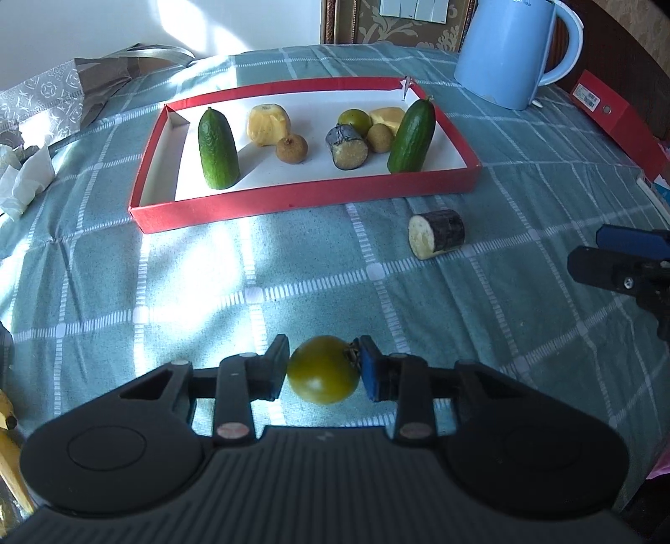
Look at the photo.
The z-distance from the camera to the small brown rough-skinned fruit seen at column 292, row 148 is 10.6 inches.
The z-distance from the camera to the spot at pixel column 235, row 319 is 8.1 inches.
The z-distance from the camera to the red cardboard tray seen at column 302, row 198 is 9.7 inches.
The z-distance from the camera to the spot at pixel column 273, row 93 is 13.2 inches.
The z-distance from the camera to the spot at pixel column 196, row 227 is 9.7 inches.
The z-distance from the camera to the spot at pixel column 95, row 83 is 16.1 inches.
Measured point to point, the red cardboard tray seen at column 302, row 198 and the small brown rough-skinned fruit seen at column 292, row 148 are 2.3 inches apart.
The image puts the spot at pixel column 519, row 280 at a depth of 9.2 inches.
